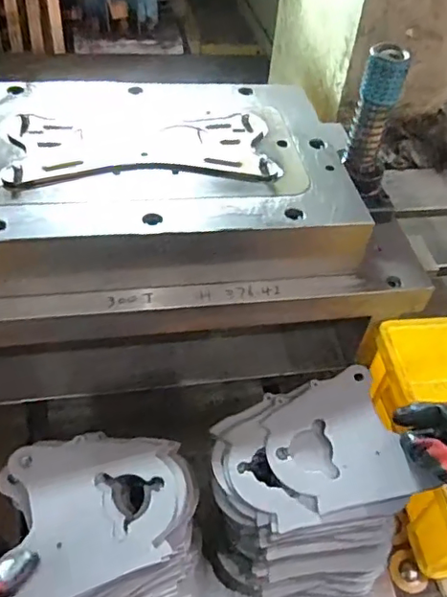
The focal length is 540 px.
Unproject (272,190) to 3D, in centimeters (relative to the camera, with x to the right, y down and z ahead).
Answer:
(5.5, -12.2, 60.9)

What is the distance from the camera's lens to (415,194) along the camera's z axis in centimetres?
113.7

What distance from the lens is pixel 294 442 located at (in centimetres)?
49.2

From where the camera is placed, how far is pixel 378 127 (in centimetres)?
67.2

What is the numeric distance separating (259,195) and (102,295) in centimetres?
20.3

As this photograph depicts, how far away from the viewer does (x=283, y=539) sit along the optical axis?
1.487 feet

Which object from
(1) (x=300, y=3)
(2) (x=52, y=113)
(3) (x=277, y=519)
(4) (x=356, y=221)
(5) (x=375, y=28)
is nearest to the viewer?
(3) (x=277, y=519)

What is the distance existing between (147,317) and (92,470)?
0.193 m

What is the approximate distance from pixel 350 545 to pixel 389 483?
0.245ft

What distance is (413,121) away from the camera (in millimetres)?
1300

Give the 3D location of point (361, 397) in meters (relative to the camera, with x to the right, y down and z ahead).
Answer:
(0.133, 0.095, 0.524)

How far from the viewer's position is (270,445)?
488 mm

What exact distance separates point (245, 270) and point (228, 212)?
6.7cm

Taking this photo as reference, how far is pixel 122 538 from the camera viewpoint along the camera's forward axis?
1.416 ft

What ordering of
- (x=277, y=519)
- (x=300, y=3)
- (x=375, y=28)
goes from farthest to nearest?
(x=300, y=3)
(x=375, y=28)
(x=277, y=519)

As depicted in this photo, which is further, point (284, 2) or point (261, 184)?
point (284, 2)

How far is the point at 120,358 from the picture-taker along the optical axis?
719 millimetres

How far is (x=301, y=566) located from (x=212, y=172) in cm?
42.0

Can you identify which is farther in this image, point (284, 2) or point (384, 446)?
point (284, 2)

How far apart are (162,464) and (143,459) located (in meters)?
0.017

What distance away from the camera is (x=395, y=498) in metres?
0.463

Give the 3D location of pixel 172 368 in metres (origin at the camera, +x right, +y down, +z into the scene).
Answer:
(-0.067, 0.093, 0.727)

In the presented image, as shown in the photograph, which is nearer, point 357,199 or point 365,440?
point 365,440
